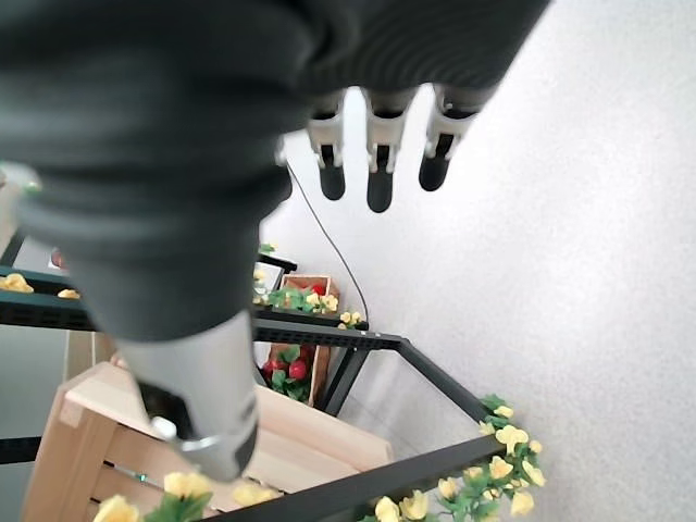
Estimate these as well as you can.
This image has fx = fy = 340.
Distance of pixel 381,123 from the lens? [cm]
It's about 14.0 cm away.
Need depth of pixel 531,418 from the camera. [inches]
About 25.5 in from the camera.
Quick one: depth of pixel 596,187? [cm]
Looks like 65.9 cm.
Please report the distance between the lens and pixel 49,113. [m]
Maybe 0.052 m.
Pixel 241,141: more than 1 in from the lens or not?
yes
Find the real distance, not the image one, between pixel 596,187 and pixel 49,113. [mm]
Straight line: 831 mm.
